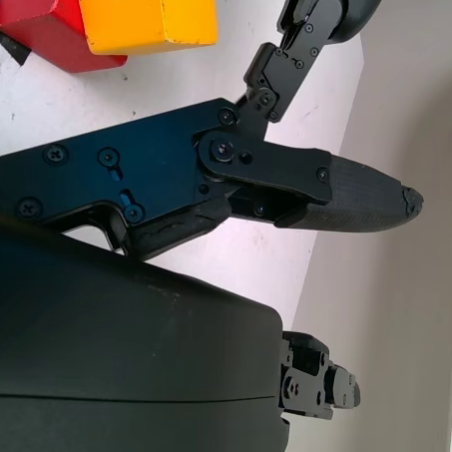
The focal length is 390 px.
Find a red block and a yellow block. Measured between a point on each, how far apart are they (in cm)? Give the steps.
Red block: at (37, 13), depth ≈ 18.3 cm
Yellow block: at (137, 13), depth ≈ 17.6 cm
Offset in the image plane ≈ 5.0 cm
Depth offset = 18.3 − 17.6 = 0.7 cm
Distance = √(offset in the image plane² + depth offset²) = √(5.0² + 0.7²) = 5.0 cm
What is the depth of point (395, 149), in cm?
98.3
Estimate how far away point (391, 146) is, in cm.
99.1
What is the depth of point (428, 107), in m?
1.015
